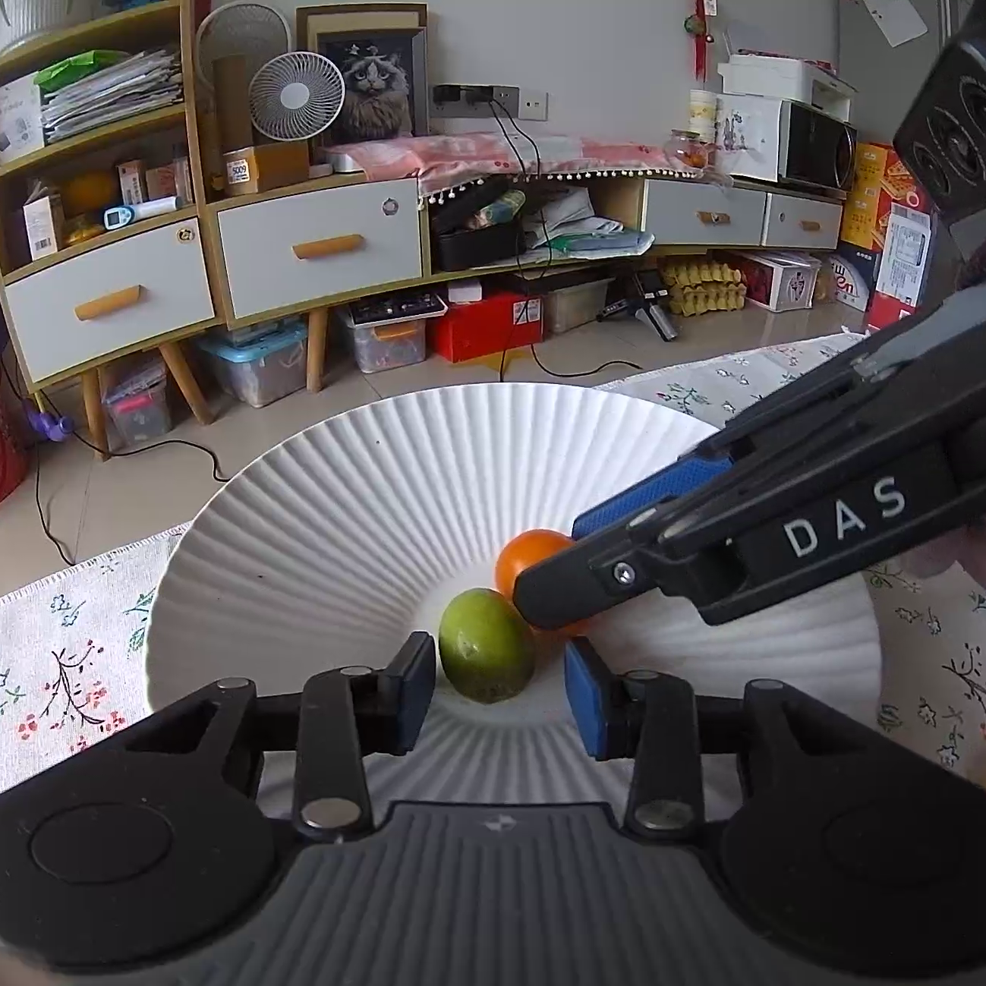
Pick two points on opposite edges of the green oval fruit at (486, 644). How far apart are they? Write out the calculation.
True size ≈ 3.1 cm
Edge pixels: (486, 589), (486, 703)
Size in the image = 703 − 589 = 114 px
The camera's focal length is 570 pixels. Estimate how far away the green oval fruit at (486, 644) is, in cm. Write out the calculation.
Distance = focal length × true size / size in the image = 570 × 3.1 / 114 = 15.5 cm
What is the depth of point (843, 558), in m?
0.075
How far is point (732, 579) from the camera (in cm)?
9.0
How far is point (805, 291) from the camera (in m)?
1.509
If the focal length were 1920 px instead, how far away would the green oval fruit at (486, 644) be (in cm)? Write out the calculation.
Distance = focal length × true size / size in the image = 1920 × 3.1 / 114 = 52.2 cm
